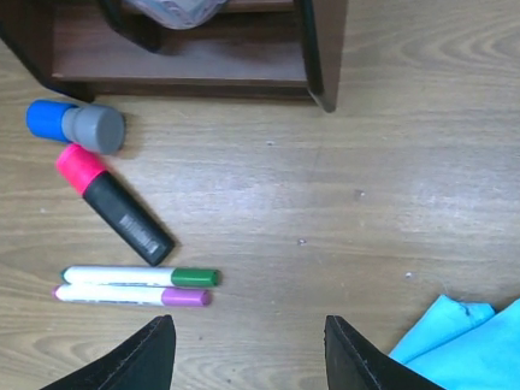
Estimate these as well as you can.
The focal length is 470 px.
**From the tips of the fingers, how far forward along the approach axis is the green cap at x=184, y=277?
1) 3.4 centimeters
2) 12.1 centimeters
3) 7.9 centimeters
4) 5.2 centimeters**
2)

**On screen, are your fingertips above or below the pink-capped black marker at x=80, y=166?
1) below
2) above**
1)

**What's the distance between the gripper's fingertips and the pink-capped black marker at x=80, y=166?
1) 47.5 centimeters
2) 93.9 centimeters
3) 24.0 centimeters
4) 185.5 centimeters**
3)

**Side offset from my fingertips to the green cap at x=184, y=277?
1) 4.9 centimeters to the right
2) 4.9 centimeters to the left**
2)

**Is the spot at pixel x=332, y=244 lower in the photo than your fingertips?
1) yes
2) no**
2)

